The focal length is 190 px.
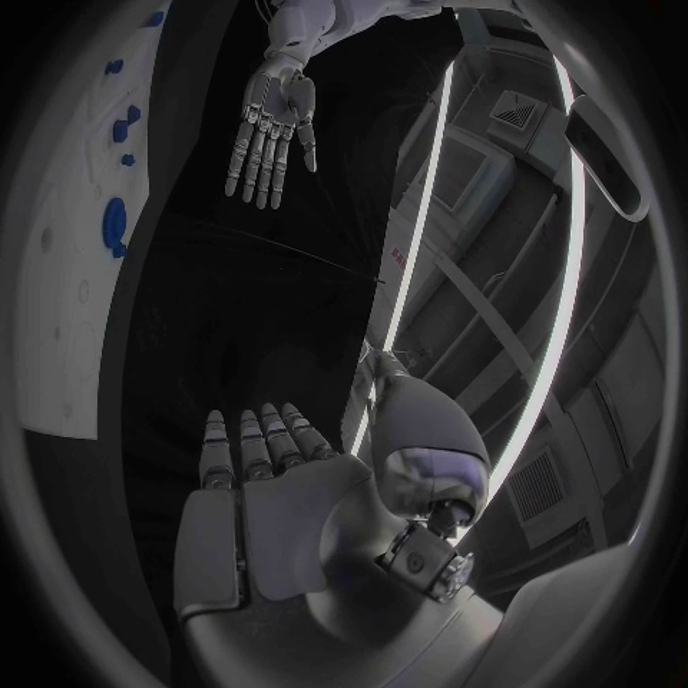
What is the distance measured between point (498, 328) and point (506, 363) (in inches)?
12.45

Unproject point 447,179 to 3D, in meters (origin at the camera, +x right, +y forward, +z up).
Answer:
(1.254, 1.704, 1.504)

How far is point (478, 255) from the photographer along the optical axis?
65.92 inches

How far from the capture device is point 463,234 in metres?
1.675

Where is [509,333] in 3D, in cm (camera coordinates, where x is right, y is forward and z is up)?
(145.6, 126.5, 6.9)

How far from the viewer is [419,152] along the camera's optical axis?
2.077 metres

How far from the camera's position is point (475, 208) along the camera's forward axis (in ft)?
4.975

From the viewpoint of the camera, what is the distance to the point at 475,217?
155.6 centimetres

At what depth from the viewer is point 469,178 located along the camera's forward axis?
1.501 meters

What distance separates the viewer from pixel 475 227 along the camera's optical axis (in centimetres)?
163.6

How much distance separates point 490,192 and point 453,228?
534 millimetres

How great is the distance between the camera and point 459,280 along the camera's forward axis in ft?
5.136

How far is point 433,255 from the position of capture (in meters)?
1.875

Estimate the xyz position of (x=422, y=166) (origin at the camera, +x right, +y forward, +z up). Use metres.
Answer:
(1.139, 2.072, 1.929)
